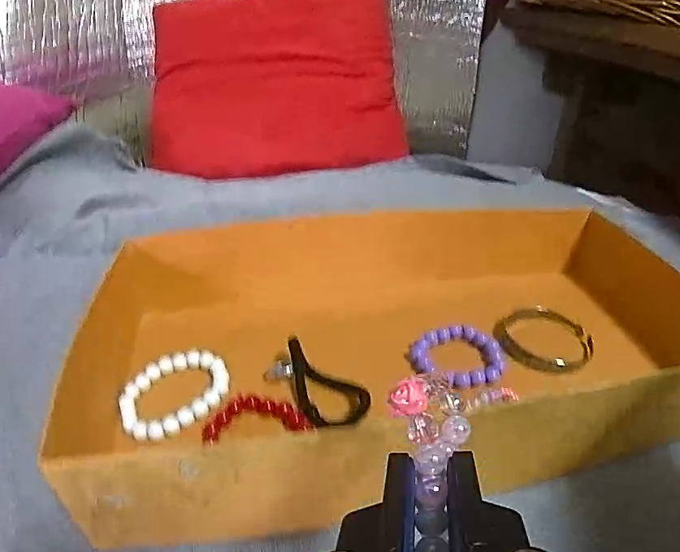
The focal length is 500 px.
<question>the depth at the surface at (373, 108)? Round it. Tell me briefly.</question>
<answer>About 76 cm from the camera.</answer>
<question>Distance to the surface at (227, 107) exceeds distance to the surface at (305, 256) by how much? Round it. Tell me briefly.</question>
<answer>Estimated 36 cm.</answer>
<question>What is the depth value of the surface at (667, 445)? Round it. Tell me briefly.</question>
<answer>The surface at (667, 445) sits about 23 cm away.</answer>
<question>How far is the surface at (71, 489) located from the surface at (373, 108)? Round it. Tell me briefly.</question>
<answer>Around 70 cm.</answer>
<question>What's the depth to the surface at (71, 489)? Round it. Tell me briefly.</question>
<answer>The surface at (71, 489) sits about 16 cm away.</answer>
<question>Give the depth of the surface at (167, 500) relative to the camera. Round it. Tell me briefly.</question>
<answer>Its depth is about 17 cm.</answer>
